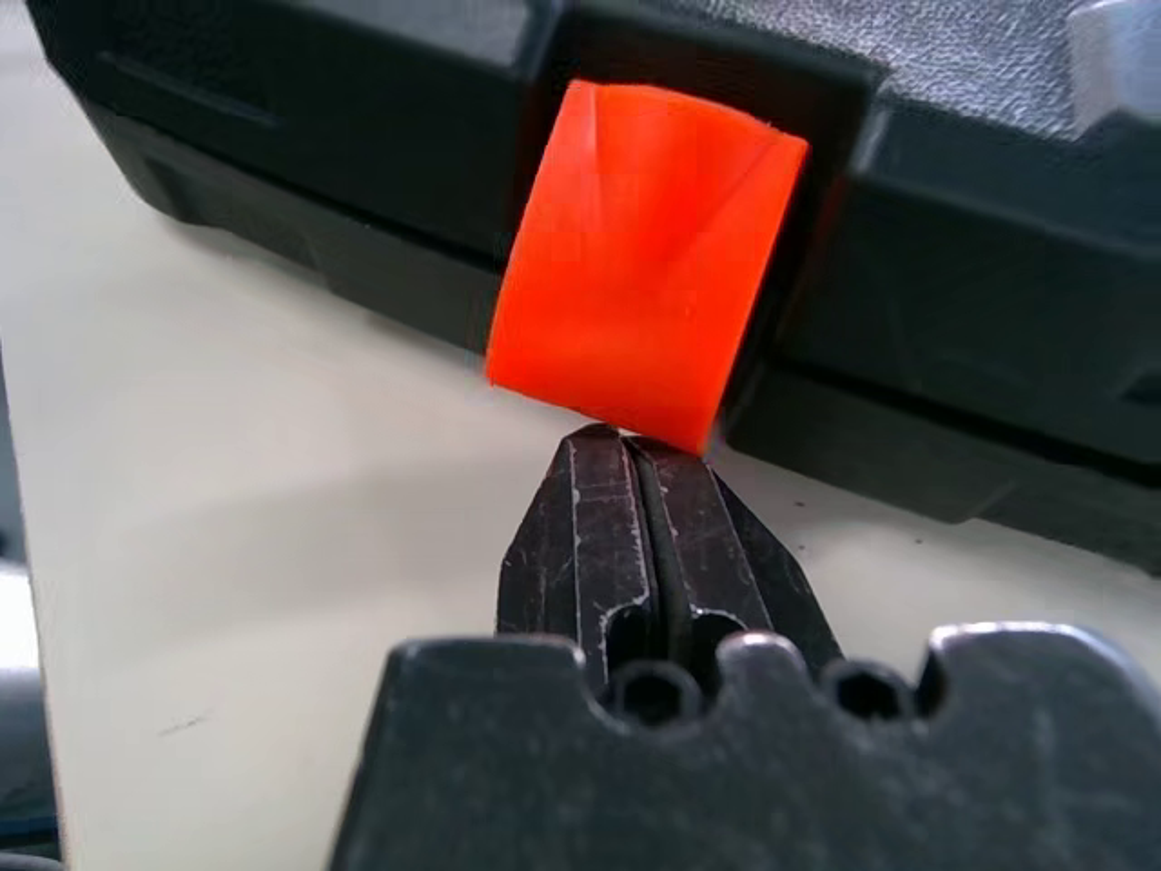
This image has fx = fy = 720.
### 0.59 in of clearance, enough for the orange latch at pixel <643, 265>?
No.

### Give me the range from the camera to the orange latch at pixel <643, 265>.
Roughly 8.1 cm.

